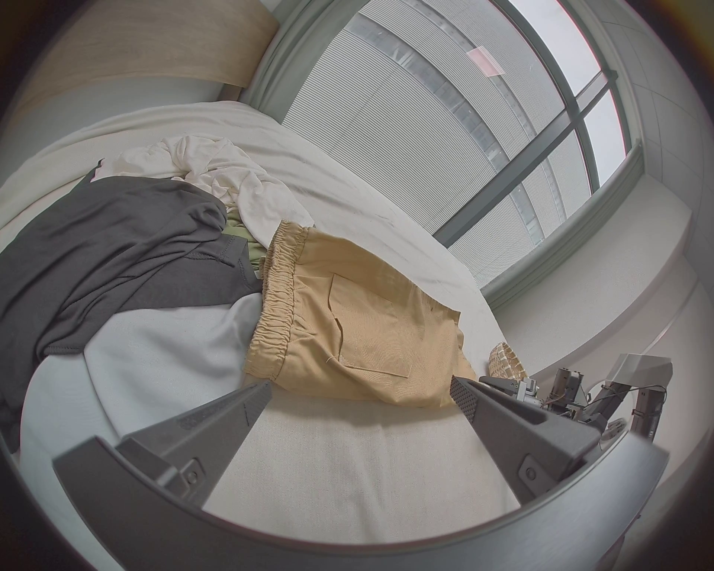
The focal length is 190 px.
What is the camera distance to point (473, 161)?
3.397 feet

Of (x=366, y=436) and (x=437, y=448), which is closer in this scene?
(x=366, y=436)

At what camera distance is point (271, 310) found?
0.153 metres

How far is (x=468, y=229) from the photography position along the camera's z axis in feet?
4.102

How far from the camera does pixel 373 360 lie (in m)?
0.201

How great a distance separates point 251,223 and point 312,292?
14.2 centimetres

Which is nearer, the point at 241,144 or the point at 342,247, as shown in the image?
the point at 342,247

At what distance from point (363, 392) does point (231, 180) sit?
1.080ft

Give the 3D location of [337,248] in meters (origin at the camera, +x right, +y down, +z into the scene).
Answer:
(-0.022, -0.044, 0.226)

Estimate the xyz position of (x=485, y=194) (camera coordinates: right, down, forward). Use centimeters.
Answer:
(92.0, -65.1, 113.3)

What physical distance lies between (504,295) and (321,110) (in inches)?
81.07

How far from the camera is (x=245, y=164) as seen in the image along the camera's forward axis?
0.815 ft

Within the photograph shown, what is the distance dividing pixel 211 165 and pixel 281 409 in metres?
0.322

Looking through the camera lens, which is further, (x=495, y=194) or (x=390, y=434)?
(x=495, y=194)

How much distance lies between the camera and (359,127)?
90.6 cm

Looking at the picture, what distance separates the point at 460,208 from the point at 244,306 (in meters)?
1.547

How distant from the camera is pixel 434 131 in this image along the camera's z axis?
36.08 inches

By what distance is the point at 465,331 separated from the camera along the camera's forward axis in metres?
0.551

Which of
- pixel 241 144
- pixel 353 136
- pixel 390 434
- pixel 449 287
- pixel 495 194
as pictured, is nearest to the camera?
pixel 390 434

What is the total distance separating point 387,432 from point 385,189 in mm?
1265

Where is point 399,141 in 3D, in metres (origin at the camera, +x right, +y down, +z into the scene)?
(0.260, -0.856, 0.966)

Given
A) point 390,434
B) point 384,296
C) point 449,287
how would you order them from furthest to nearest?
point 449,287
point 384,296
point 390,434

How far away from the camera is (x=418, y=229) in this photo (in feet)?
3.524
